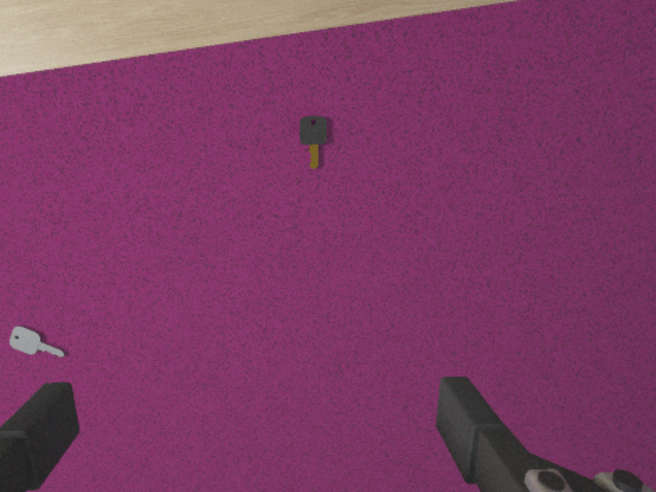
> From the camera's point of view, is the spot at pixel [473, 266] or the key at pixel [313, 136] farther away? Answer in a sentence.
Comparing how far the key at pixel [313, 136] and the spot at pixel [473, 266] are from the camera, the farther is the spot at pixel [473, 266].
> What's the camera's distance to the spot at pixel [243, 135] in cm? Answer in a sentence.
Seen from the camera, the spot at pixel [243, 135] lies at a depth of 29.1 cm.
> How far from the camera would you say the spot at pixel [210, 134] is in cm? Answer in a sentence.
Relative to the camera, the spot at pixel [210, 134] sits at a depth of 28.8 cm.
> Which lies at the greater depth: the spot at pixel [267, 413] or the spot at pixel [4, 135]? Answer in a sentence.
Between the spot at pixel [267, 413] and the spot at pixel [4, 135], the more distant from the lens is the spot at pixel [267, 413].
